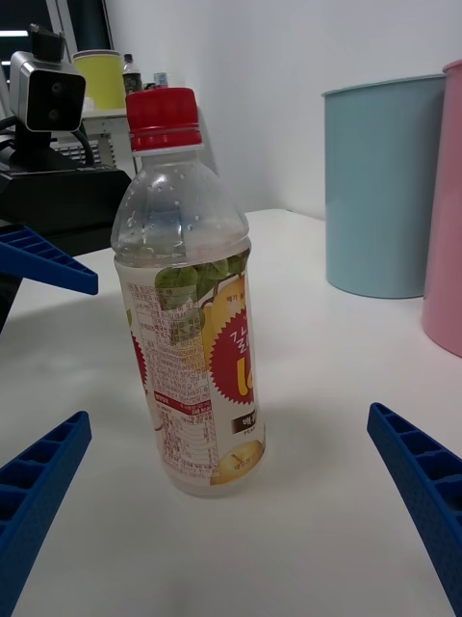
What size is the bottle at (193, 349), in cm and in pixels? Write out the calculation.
Real span ≈ 20.3 cm
Edge pixels: (161, 88), (212, 494)
Apparent span = sqrt((212 - 161)^2 + (494 - 88)^2) = 409 px
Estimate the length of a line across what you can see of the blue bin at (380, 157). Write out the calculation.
Real span ≈ 21.5 cm
Edge pixels: (384, 82), (384, 297)
Apparent span = 297 - 82 = 215 px
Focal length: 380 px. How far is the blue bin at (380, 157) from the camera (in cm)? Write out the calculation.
Depth = focal length * real span / apparent span = 380 * 21.5 / 215 = 38.0 cm
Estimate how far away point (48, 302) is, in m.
0.522
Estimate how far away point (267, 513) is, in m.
0.204
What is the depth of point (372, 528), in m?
0.190
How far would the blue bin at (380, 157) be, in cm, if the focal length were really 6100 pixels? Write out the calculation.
Depth = focal length * real span / apparent span = 6100 * 21.5 / 215 = 610.0 cm
